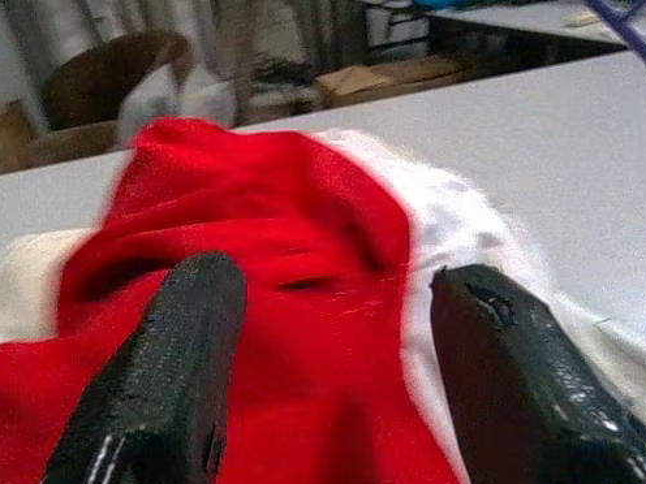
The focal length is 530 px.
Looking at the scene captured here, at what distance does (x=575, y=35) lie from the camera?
103.3 cm

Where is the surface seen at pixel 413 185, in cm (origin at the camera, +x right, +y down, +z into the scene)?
(5.1, -3.2, 30.3)

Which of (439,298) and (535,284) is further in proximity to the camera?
(535,284)

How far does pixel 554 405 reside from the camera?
63 millimetres

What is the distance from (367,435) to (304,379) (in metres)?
0.021

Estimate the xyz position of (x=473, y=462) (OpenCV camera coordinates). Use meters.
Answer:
(0.023, 0.034, 0.082)

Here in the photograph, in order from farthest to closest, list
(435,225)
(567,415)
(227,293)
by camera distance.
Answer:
(435,225), (227,293), (567,415)

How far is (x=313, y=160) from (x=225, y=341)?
0.184 m

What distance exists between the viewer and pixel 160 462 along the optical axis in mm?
58

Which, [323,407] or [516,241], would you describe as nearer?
[323,407]

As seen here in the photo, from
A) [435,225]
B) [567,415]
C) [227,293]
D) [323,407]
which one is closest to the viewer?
[567,415]

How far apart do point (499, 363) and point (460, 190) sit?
264mm

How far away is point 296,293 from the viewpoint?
172mm

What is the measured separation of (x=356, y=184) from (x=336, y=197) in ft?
0.093

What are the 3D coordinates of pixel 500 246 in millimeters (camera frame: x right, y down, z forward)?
(96, 2, 292)

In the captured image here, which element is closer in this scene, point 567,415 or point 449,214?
point 567,415

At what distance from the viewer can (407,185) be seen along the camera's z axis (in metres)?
0.300

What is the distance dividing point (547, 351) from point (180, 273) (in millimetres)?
55

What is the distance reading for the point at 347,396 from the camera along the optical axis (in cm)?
13.6

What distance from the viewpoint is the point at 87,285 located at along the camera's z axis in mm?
211

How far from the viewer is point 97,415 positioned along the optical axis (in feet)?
0.194

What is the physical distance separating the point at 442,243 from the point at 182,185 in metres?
0.132

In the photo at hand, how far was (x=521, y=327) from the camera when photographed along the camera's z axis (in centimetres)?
7.5
